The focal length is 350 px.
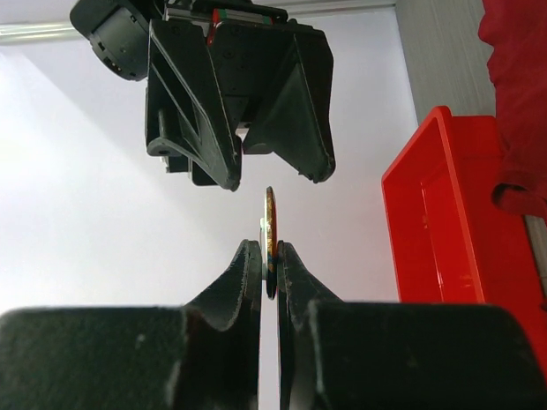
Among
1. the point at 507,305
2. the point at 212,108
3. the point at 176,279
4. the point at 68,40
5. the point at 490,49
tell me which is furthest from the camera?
the point at 68,40

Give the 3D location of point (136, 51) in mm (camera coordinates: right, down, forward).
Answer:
(-100, -112, 252)

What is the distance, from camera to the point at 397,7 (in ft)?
2.430

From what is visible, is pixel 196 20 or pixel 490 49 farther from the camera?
pixel 490 49

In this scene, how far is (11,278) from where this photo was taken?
2.264 ft

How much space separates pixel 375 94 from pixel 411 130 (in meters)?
0.111

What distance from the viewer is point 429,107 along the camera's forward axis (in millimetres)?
624

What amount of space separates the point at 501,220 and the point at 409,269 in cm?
27.4

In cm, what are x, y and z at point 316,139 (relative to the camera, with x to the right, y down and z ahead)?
(1.9, -2.9, 15.5)

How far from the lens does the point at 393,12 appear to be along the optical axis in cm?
79.7

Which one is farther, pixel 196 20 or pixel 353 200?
pixel 353 200

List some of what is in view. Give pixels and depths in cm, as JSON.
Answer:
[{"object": "brooch", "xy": [270, 212], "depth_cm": 13.3}, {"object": "tray", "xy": [435, 247], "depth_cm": 63.7}]

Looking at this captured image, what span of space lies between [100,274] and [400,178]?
613 millimetres

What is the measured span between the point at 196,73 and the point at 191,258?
57.9cm

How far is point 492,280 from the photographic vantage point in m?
0.367

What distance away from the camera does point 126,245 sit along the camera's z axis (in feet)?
2.279

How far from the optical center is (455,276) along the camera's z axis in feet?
1.853

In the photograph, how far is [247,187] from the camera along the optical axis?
715 millimetres
